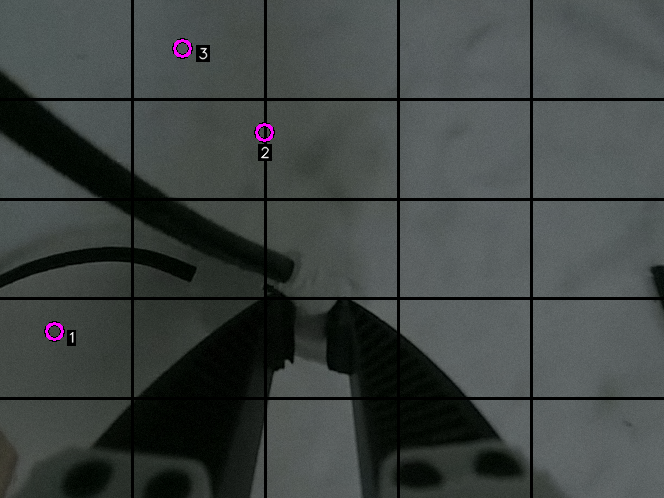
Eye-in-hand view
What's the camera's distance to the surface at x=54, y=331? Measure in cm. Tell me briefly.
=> Roughly 16.4 cm.
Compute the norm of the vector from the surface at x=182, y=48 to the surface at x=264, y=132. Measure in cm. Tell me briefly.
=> About 3.9 cm, straight-line.
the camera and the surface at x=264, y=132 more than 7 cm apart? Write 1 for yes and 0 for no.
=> 1
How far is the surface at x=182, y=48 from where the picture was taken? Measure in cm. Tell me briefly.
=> The camera is 16.5 cm from the surface at x=182, y=48.
